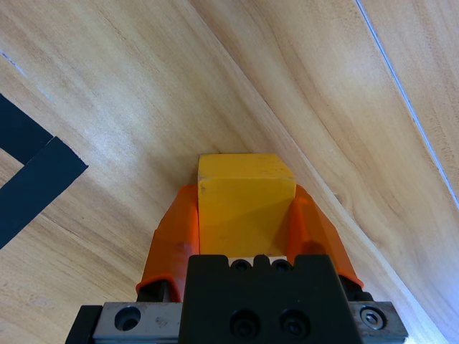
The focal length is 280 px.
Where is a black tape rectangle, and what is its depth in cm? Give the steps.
Pixel: (54, 166)
Edges: (14, 176), (44, 207)
Apparent span = sqrt((44 - 14)^2 + (207 - 176)^2) = 43 px
Real span: about 2.0 cm
Distance = focal length * real span / apparent span = 280 * 2.0 / 43 = 13.0 cm
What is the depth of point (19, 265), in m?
0.146
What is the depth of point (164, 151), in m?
0.143
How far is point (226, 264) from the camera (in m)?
0.079
